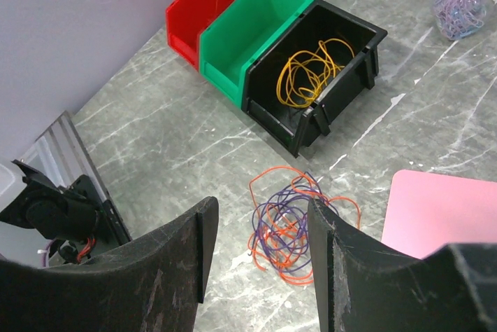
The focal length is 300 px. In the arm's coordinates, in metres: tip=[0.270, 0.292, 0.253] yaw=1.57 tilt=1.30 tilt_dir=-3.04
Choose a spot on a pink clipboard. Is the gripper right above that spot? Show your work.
Pink clipboard: pixel (446, 209)
Going straight down, the gripper lands at: (338, 260)
Error right in the picture ≈ 0.124 m
Error up in the picture ≈ 0.048 m
Picture right, in the arm's axes = (cos(yaw), sin(yaw)) = (cos(1.57), sin(1.57)) = (0.001, 1.000)
Picture up, in the arm's axes = (-sin(yaw), cos(yaw)) = (-1.000, 0.001)
Move = error right * picture right + error up * picture up = 0.124 * (0.001, 1.000) + 0.048 * (-1.000, 0.001) = (-0.048, 0.124) m
Target = tip + move = (0.270, 0.292) + (-0.048, 0.124) = (0.222, 0.416) m
Distance to move = sqrt((-0.048)^2 + 0.124^2) = 0.133 m
Lined up (within 0.02 m)? 0.133 >= 0.02, so no
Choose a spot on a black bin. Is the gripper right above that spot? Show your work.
Black bin: pixel (326, 20)
Going straight down, the gripper lands at: (338, 260)
Error right in the picture ≈ 0.019 m, after correcting for the viewing angle (in raw pixels, the point is left of the landing spot)
Error up in the picture ≈ 0.308 m
Picture right, in the arm's axes = (cos(yaw), sin(yaw)) = (cos(1.57), sin(1.57)) = (0.001, 1.000)
Picture up, in the arm's axes = (-sin(yaw), cos(yaw)) = (-1.000, 0.001)
Move = error right * picture right + error up * picture up = 0.019 * (0.001, 1.000) + 0.308 * (-1.000, 0.001) = (-0.308, 0.019) m
Target = tip + move = (0.270, 0.292) + (-0.308, 0.019) = (-0.038, 0.311) m
Distance to move = sqrt((-0.308)^2 + 0.019^2) = 0.309 m
Lined up (within 0.02 m)? 0.309 >= 0.02, so no
